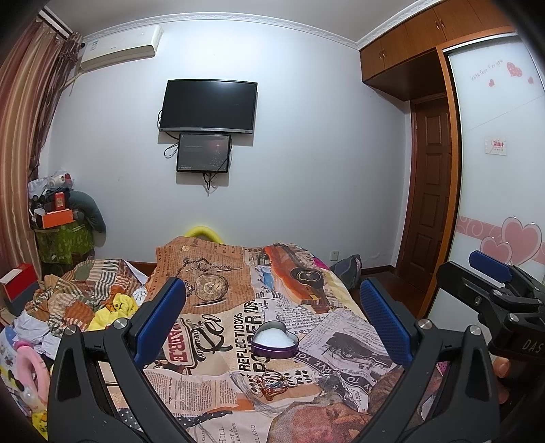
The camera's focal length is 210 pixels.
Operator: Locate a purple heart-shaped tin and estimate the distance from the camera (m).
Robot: (274, 341), 0.403 meters
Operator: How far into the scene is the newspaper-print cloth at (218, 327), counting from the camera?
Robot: 0.478 meters
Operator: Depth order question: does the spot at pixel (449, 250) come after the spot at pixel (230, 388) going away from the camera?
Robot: Yes
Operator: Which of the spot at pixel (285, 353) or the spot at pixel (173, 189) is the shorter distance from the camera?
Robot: The spot at pixel (285, 353)
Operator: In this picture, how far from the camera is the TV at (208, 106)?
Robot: 1.357 meters
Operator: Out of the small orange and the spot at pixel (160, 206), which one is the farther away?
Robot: No small orange in this image
